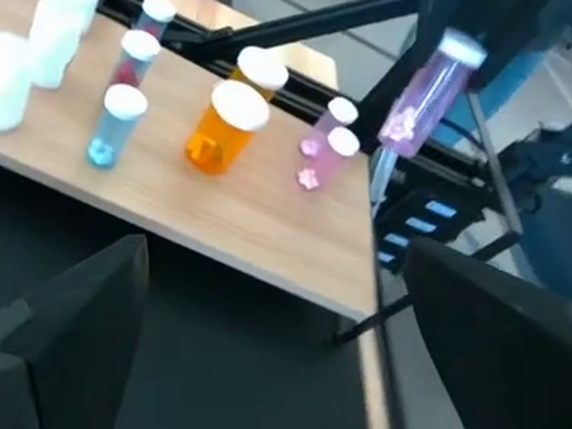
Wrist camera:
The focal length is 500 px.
Lateral shift needed to align the end effector with the pink medicine bottle located at <424, 89> in inches? Number only. Use signs: + is right.
+3.3
How far away along the pointing direction is the pink medicine bottle located at <424, 89> from the gripper fingertips in inches? Number only.
5.8
